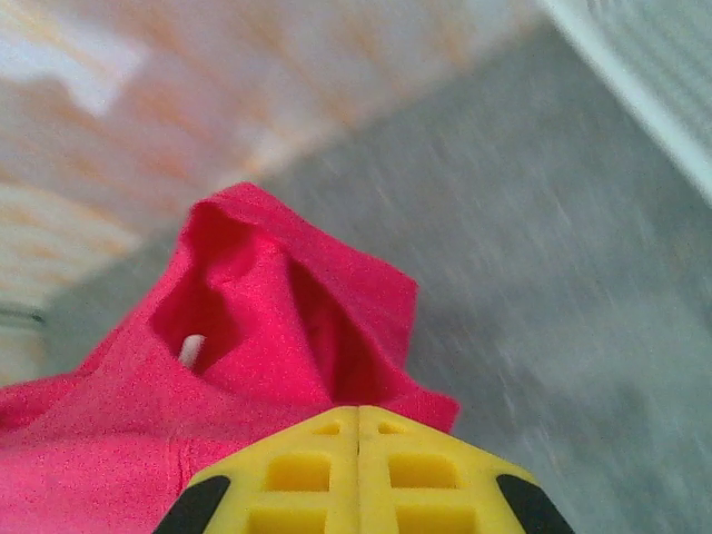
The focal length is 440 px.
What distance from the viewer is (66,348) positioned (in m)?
0.700

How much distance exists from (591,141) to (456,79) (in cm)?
15.9

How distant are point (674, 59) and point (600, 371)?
0.850ft

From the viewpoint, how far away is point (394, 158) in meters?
0.474

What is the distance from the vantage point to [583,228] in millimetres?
357

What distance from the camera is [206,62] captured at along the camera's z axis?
41.7 centimetres

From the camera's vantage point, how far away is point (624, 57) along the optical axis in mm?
372

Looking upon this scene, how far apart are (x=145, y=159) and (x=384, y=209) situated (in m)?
0.295

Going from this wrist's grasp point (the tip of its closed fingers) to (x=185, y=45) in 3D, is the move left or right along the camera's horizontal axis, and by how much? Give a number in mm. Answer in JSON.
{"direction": "left", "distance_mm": 162}

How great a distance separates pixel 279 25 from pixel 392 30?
10.9cm

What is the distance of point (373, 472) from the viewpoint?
65mm

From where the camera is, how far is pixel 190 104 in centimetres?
45.6

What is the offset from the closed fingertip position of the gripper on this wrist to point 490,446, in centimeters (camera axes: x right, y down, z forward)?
(10.4, 11.3, 25.6)

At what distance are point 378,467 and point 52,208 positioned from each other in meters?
0.648

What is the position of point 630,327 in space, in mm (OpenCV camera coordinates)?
(202, 48, 323)

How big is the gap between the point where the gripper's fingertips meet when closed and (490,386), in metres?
0.297

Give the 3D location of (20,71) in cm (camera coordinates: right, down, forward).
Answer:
(-30.7, -17.3, 38.9)

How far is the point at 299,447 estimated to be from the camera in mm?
72

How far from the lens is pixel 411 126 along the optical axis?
1.555ft

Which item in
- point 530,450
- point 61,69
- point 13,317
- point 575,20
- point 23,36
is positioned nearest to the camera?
point 575,20

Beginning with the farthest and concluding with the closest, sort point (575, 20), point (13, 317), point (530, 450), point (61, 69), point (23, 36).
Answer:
point (13, 317)
point (61, 69)
point (23, 36)
point (530, 450)
point (575, 20)

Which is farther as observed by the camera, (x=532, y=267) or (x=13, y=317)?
(x=13, y=317)

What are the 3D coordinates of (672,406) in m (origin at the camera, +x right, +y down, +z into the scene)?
(0.216, 0.099, 0.298)

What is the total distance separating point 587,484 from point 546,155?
0.881 feet

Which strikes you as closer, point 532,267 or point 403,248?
point 532,267

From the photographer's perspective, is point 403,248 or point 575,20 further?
point 403,248

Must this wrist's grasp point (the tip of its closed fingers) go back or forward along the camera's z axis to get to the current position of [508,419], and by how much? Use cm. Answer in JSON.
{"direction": "forward", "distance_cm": 25.4}
